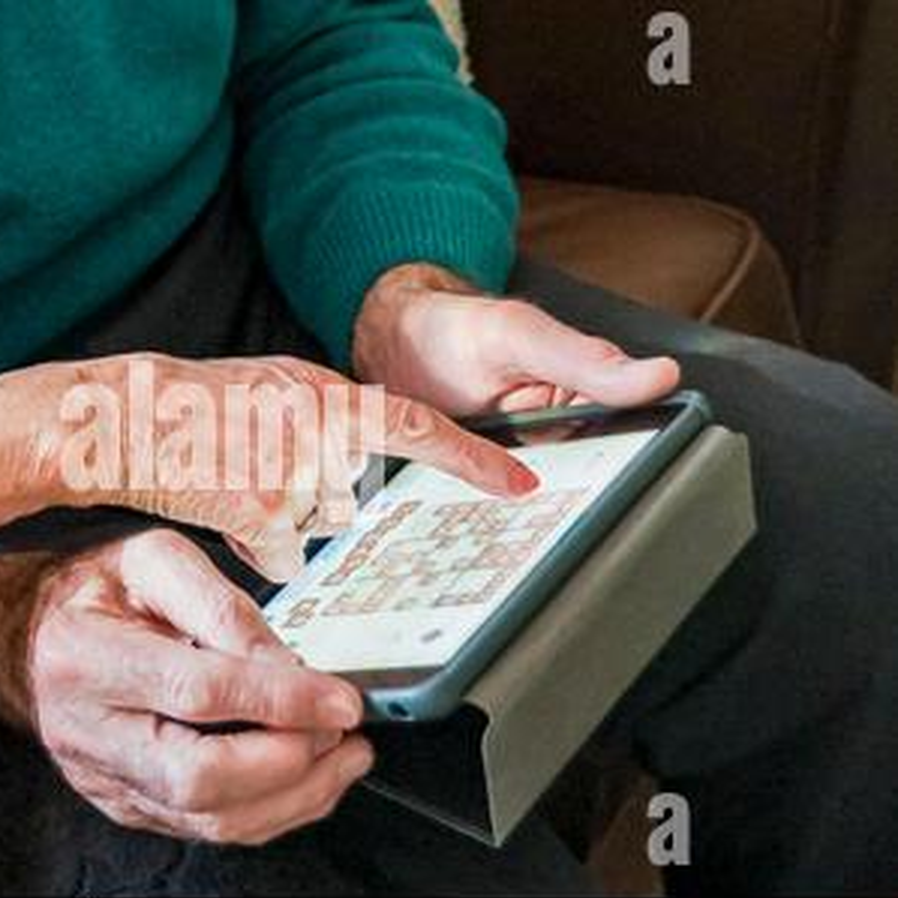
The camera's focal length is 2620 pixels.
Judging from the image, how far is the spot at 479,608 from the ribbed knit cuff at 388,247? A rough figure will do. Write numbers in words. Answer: two hundred ninety-nine millimetres
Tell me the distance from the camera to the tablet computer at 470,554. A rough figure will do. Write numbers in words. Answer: eight hundred ninety-six millimetres
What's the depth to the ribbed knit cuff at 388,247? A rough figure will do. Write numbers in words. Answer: one thousand one hundred twenty millimetres
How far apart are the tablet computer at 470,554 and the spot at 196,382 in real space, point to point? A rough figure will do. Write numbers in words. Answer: one hundred thirty-two millimetres
